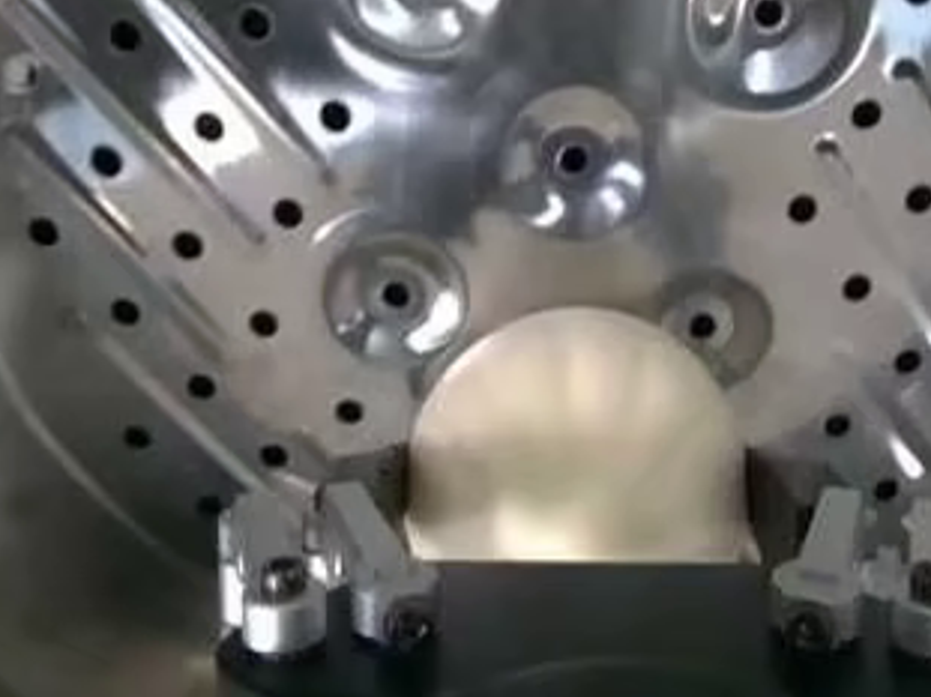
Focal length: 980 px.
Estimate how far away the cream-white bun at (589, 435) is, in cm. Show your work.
Real size: about 7.7 cm
Endpoints: (414, 435), (737, 435)
Size in pixels = 737 - 414 = 323 px
Distance from the camera = focal length * real size / size in pixels = 980 * 7.7 / 323 = 23.4 cm
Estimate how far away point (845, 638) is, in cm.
14.9
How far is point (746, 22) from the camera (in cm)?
20.8
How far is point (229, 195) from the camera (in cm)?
21.7
